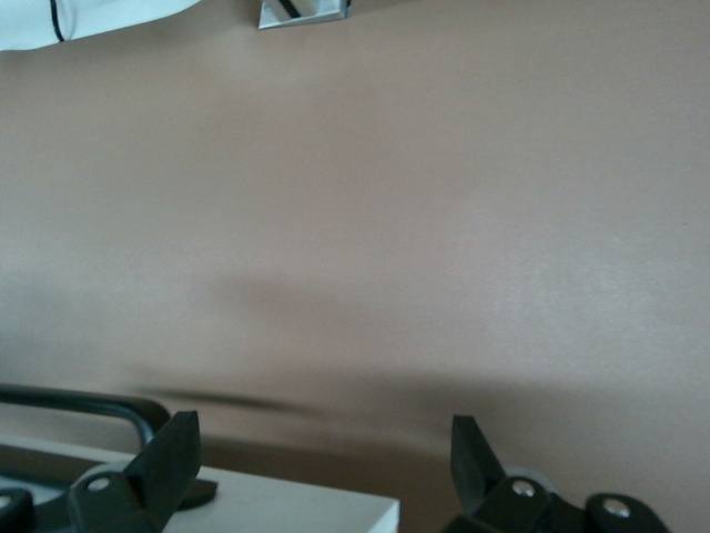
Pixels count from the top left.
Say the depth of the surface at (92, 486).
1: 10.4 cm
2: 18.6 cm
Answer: 1: 10.4 cm
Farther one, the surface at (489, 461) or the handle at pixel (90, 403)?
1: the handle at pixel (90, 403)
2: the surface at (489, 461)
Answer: 1: the handle at pixel (90, 403)
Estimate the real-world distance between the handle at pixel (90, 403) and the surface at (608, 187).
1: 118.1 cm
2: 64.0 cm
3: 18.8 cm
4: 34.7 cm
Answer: 4: 34.7 cm
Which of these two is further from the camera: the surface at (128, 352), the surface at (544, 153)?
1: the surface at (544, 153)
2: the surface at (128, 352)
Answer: 2: the surface at (128, 352)
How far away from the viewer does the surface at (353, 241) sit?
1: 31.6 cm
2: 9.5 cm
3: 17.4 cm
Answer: 1: 31.6 cm
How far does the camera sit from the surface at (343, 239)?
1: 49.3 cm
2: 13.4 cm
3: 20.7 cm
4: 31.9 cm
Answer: 4: 31.9 cm
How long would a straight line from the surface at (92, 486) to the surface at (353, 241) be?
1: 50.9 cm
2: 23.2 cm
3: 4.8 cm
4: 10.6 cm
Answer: 2: 23.2 cm
